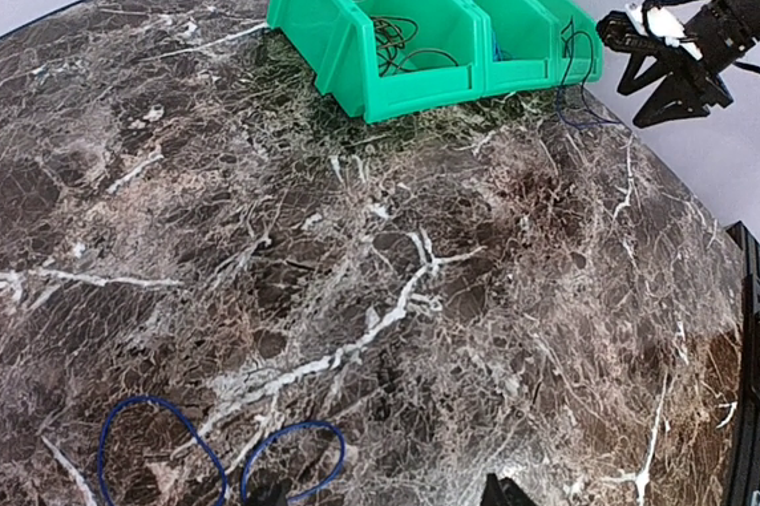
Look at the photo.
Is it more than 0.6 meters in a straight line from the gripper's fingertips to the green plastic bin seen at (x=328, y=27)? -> No.
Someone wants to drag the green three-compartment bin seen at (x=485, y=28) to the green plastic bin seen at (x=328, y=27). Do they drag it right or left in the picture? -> Left.
